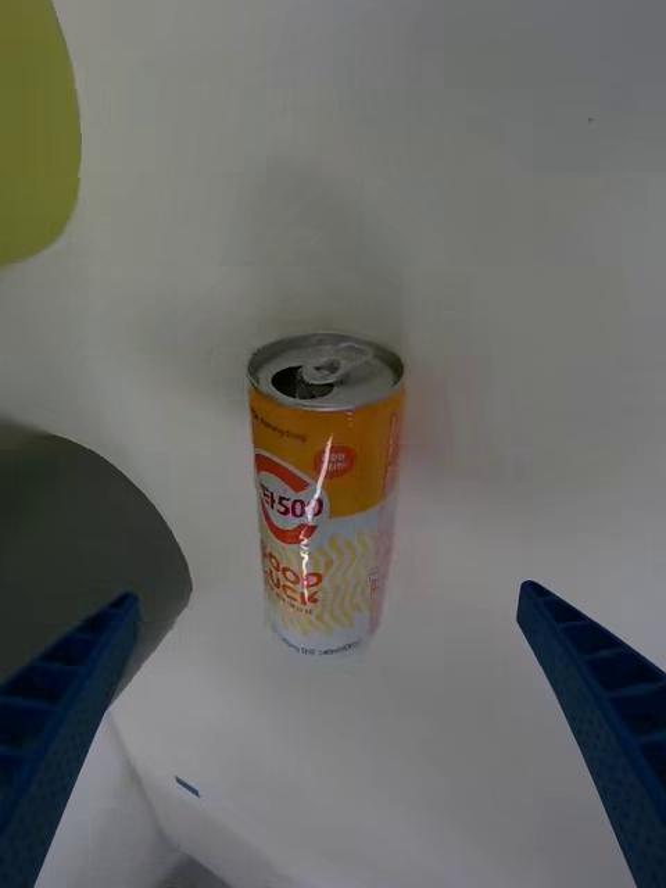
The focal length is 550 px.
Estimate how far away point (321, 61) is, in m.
0.158
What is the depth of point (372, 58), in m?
0.151
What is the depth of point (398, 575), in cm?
25.7
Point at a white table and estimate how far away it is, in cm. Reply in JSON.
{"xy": [527, 208], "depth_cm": 15.2}
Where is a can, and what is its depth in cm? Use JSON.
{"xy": [326, 491], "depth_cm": 17.7}
